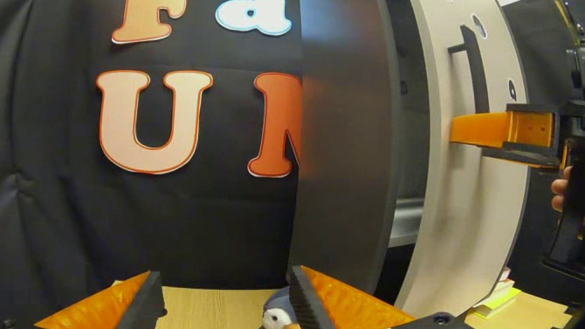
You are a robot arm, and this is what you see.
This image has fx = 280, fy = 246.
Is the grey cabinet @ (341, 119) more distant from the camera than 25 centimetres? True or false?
True.
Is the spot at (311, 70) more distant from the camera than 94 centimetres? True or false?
False.
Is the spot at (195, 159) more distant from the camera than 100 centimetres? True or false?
False.
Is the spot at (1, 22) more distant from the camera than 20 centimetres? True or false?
True.
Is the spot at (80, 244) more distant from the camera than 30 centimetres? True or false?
True.
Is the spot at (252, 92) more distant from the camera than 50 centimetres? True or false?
True.
